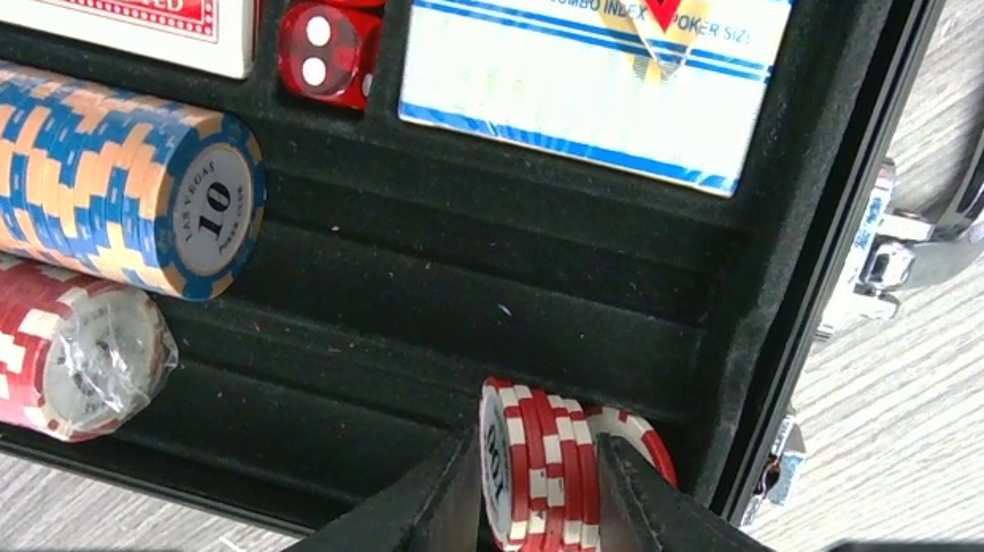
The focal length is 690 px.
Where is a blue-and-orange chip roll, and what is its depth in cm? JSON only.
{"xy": [65, 167], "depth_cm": 12.6}
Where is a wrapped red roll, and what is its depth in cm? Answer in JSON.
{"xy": [18, 341], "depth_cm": 14.6}
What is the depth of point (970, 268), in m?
0.150
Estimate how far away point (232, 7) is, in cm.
12.9
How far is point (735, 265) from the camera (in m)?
0.137
